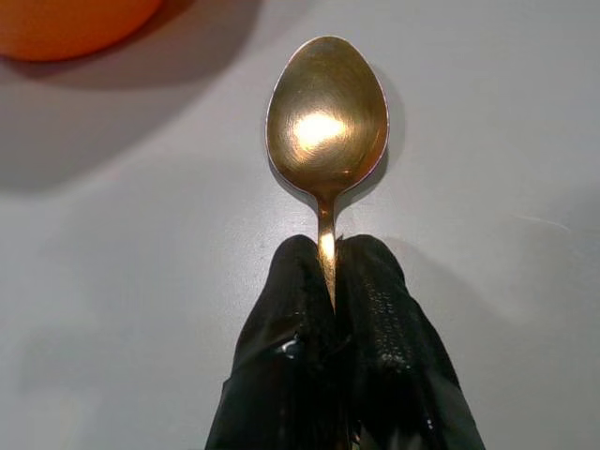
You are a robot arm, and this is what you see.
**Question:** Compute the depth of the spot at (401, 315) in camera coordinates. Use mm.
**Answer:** 65 millimeters

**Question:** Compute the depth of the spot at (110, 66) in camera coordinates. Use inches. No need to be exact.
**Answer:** 6 inches

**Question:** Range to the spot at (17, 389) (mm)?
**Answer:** 106 millimeters

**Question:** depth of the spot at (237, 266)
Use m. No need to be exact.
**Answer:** 0.11 meters

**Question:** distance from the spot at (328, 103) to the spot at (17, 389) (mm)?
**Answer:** 121 millimeters

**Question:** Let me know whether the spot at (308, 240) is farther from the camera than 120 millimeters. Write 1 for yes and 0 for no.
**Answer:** 0

